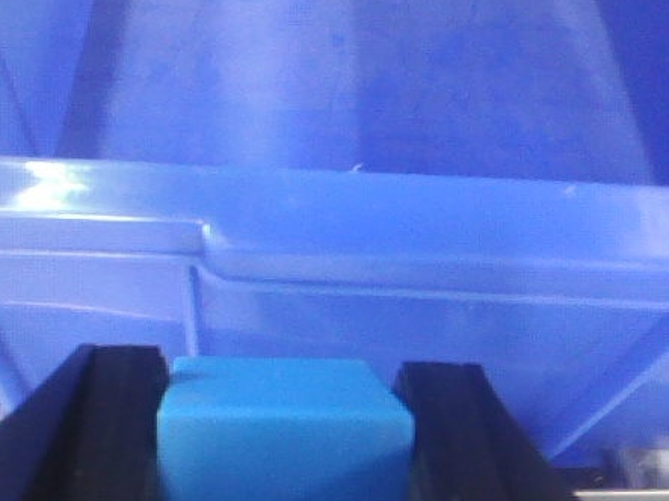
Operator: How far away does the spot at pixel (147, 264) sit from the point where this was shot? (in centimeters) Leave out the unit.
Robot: 18.7
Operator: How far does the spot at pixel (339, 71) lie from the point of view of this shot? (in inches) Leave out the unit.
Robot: 16.8
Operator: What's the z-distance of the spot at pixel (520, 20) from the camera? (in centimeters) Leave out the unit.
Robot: 46.9
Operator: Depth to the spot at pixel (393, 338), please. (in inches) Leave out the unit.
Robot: 8.7
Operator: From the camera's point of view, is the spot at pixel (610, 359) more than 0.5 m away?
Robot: No
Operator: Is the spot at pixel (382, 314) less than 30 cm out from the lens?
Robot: Yes
